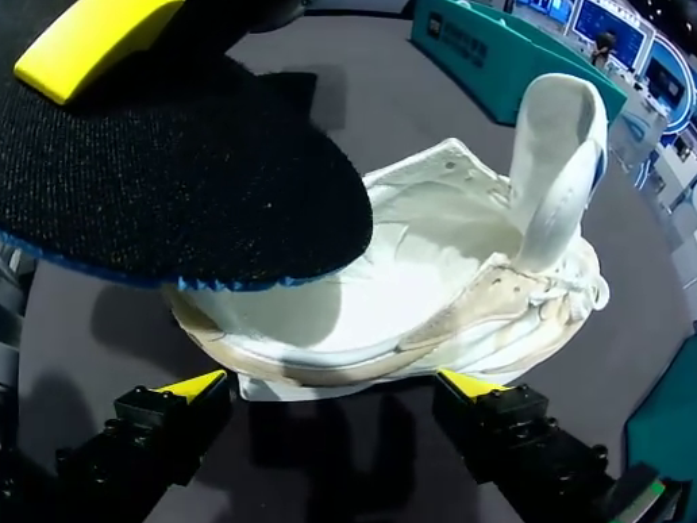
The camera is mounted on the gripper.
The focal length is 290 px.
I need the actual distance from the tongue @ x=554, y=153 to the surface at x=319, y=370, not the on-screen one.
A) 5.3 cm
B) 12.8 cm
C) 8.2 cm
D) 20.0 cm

B

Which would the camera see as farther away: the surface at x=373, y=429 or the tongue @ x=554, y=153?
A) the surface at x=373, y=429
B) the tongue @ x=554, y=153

A

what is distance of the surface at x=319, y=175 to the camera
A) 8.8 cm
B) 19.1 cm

A

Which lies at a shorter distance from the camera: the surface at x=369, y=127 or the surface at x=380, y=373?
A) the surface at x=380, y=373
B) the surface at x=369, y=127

A

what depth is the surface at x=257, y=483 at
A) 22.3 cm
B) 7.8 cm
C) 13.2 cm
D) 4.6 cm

C

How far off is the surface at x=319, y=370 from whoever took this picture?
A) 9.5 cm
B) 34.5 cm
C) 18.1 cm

A

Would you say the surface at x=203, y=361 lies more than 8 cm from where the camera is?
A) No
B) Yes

B

